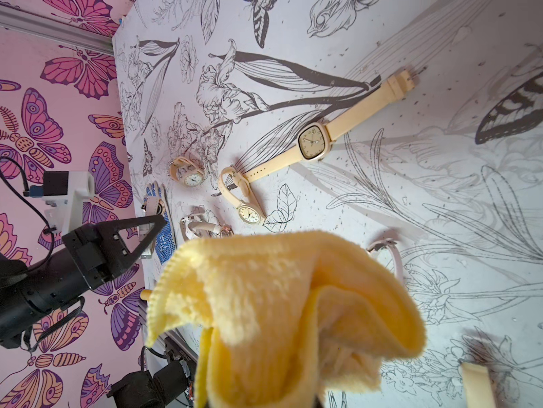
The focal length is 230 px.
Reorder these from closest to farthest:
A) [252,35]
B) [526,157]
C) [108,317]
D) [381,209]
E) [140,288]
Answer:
[526,157], [381,209], [252,35], [108,317], [140,288]

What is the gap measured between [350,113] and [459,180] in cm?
9.5

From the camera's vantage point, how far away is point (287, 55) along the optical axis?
0.24 metres

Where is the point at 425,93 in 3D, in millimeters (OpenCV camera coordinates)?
(113, -76, 173)

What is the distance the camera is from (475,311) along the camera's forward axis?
0.17 m

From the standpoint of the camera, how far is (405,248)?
198 mm

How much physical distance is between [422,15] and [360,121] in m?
0.07

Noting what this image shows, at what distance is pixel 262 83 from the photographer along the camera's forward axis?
0.27 m

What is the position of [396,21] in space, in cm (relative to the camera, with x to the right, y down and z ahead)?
(9.5, -13.0, 17.7)

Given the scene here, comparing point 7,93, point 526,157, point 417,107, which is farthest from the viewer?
point 7,93

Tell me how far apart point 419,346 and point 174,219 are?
473 mm

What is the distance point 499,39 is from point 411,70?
1.81 inches

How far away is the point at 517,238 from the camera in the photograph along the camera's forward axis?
0.15 meters

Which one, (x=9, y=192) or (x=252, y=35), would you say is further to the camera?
(x=9, y=192)

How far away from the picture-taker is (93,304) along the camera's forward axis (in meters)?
0.64

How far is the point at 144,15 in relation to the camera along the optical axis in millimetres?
438

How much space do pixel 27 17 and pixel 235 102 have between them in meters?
0.62

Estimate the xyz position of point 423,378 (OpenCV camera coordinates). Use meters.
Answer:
(0.129, 0.139, 0.204)

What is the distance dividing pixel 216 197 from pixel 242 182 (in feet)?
0.26

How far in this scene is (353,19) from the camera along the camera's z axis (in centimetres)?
19.6

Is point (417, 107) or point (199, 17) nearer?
point (417, 107)

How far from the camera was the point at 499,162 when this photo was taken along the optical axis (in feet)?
0.51

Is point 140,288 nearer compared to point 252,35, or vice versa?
point 252,35
